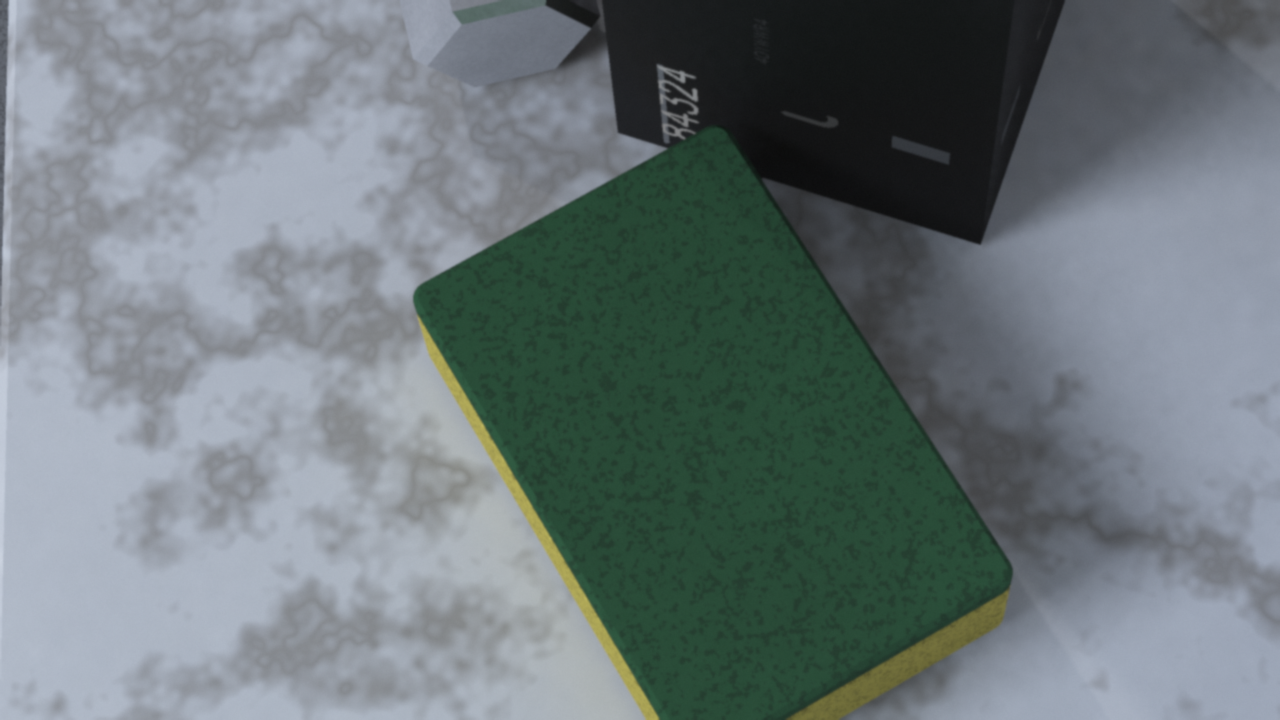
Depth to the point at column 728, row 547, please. 57.8 centimeters
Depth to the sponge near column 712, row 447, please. 58.4 centimeters
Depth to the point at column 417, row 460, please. 61.6 centimeters
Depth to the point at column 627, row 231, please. 59.9 centimeters
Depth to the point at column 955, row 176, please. 60.0 centimeters
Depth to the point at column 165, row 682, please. 60.4 centimeters
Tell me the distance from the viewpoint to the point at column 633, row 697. 59.6 centimeters
